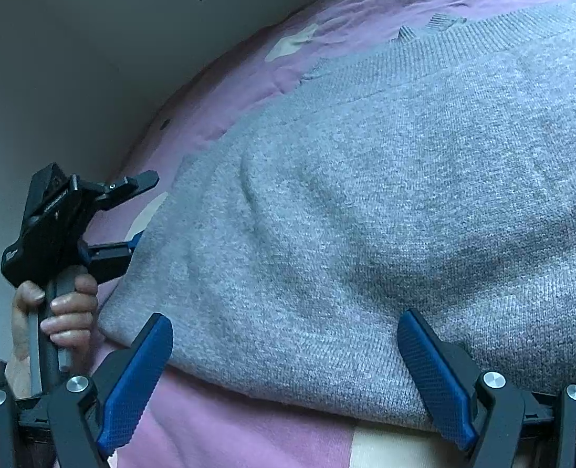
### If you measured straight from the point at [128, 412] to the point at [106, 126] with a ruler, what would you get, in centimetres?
roughly 100.1 centimetres

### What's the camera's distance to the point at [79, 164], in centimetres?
roughly 77.1 centimetres

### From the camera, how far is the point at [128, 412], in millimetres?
roughly 70 millimetres

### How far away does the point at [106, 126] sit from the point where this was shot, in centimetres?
roughly 84.1 centimetres

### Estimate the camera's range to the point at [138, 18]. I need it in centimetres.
roughly 67.7 centimetres

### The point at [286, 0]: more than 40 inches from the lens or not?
no

